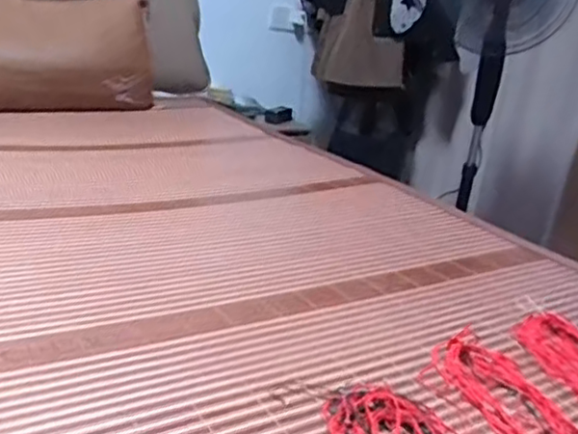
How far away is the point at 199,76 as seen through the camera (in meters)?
2.19

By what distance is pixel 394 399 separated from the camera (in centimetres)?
66.4

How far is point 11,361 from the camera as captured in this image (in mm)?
672

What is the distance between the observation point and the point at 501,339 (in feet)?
2.74

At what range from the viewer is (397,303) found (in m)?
0.93

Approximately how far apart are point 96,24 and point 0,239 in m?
1.07

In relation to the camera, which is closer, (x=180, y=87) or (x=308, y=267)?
(x=308, y=267)

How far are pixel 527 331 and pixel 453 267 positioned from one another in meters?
0.21

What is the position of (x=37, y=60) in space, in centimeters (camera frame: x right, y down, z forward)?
(-67.2, -41.7, 175.8)

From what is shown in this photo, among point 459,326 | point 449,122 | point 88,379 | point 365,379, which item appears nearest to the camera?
point 88,379

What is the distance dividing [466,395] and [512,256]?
529mm

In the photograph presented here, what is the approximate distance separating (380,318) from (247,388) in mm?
259

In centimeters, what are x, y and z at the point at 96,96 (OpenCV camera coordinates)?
(-52.9, -33.0, 181.6)

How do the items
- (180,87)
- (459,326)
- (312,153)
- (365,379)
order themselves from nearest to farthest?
1. (365,379)
2. (459,326)
3. (312,153)
4. (180,87)

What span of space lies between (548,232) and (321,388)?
2192 millimetres

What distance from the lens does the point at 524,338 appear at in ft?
2.76

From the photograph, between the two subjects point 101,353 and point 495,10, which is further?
point 495,10

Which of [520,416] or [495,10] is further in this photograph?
[495,10]

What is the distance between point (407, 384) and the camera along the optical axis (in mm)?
724

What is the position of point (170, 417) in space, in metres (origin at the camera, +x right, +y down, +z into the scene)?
(-0.109, 0.185, 0.616)

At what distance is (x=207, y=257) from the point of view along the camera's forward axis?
39.61 inches

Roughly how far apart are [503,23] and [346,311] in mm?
1350

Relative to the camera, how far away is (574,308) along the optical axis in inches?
37.73
